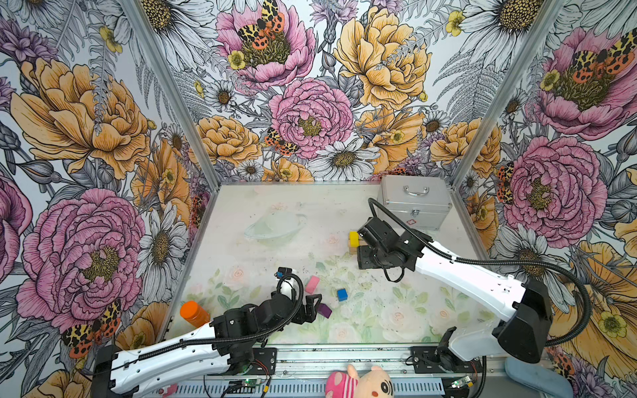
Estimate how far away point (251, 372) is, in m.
0.739
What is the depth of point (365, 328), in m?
0.821
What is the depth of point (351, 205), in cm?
116.3
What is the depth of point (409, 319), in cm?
83.6
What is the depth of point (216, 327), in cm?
53.9
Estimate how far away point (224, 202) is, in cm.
117.8
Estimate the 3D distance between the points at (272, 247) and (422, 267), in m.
0.651
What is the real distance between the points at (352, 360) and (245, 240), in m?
0.593
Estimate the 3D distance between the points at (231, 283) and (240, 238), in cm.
19.0
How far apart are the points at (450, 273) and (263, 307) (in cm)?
39.5
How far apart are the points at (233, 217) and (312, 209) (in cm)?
35.2
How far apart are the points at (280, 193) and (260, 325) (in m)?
0.733
